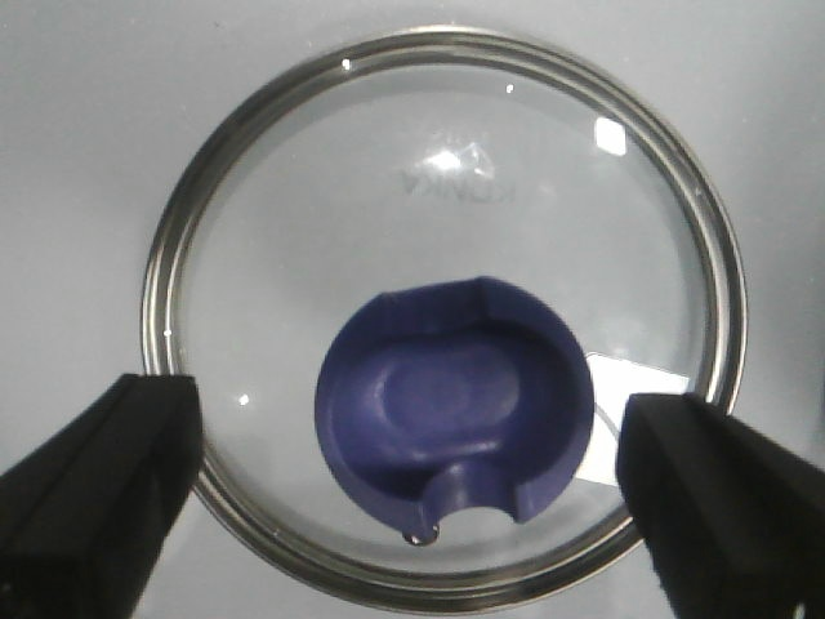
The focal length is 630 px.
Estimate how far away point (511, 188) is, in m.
0.19
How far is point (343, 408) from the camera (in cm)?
13.7
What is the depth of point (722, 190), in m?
0.19
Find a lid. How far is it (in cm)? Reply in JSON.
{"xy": [431, 155], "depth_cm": 18.6}
